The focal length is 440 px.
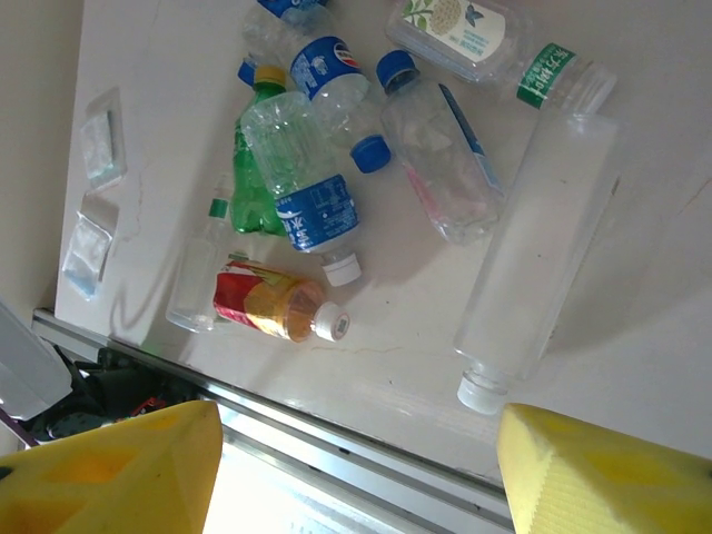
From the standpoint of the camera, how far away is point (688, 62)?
0.278 meters

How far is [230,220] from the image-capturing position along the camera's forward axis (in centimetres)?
43.5

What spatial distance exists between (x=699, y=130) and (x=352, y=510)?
0.401 m

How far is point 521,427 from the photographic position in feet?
0.270

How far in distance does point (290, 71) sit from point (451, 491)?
0.380 m

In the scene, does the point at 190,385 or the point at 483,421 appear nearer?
the point at 483,421

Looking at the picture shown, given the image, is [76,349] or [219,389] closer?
[219,389]

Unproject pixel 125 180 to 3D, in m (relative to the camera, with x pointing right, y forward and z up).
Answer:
(-0.316, 0.599, 0.119)

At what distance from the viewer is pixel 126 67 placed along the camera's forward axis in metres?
0.607

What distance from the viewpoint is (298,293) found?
382 mm

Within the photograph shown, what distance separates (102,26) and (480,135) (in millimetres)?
611

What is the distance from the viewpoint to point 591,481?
6.2 centimetres

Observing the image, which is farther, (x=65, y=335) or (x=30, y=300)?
(x=30, y=300)

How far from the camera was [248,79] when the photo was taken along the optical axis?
1.436 ft

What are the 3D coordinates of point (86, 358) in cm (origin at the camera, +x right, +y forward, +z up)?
(-39.5, 64.0, -13.6)

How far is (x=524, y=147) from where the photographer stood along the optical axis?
12.91 inches

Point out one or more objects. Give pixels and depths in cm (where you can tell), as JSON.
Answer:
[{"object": "red-labelled bottle", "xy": [273, 306], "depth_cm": 38.0}, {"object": "long clear bottle", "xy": [545, 245]}]

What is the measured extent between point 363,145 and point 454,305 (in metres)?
0.151
